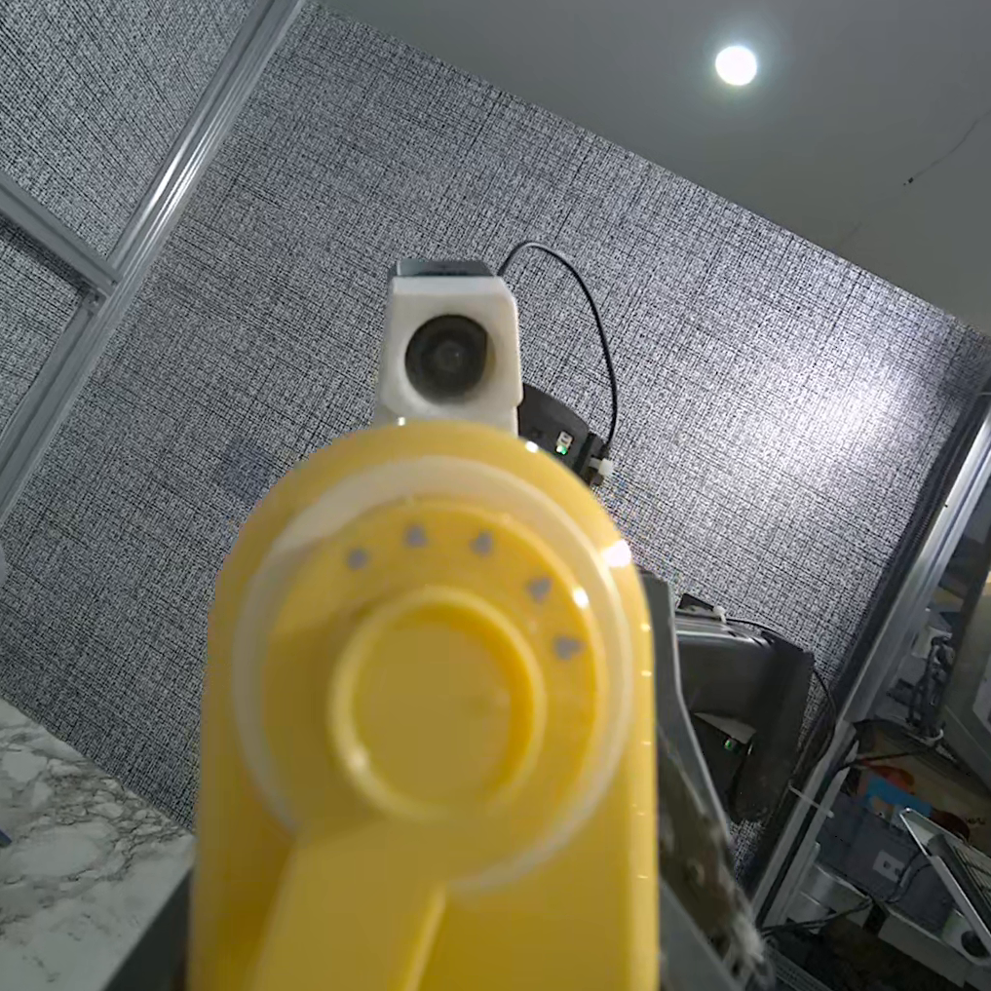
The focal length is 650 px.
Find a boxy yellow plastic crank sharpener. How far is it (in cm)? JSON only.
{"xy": [416, 600], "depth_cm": 6.1}
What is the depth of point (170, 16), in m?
0.748
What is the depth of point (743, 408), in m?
0.763
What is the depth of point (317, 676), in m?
0.063
